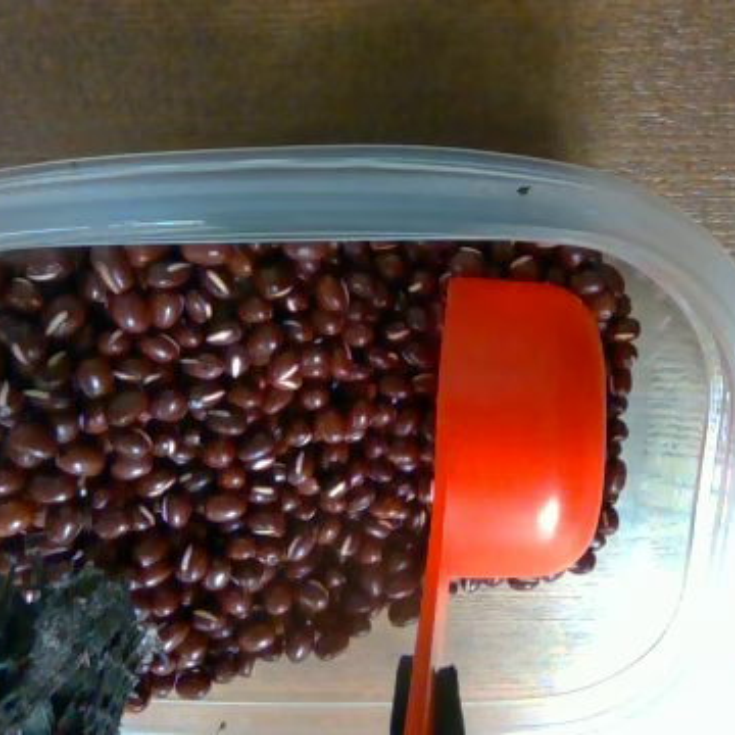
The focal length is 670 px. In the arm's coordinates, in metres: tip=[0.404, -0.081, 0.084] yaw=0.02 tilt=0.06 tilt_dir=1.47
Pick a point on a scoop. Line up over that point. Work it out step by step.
Scoop: at (519, 395)
Where the gripper would land: (460, 536)
Offset right in the picture ≈ 0.009 m
Offset up in the picture ≈ 0.023 m
Picture right, in the arm's axes = (cos(yaw), sin(yaw)) = (cos(0.02), sin(0.02)) = (1.000, 0.020)
Picture up, in the arm's axes = (-sin(yaw), cos(yaw)) = (-0.020, 1.000)
Move = offset right * picture right + offset up * picture up = 0.009 * (1.000, 0.020) + 0.023 * (-0.020, 1.000) = (0.009, 0.023) m
New position = tip + move = (0.404, -0.081) + (0.009, 0.023) = (0.413, -0.058) m
Length of the move = sqrt(0.009^2 + 0.023^2) = 0.025 m
Lined up already (within 0.02 m)? 0.025 >= 0.02, so no
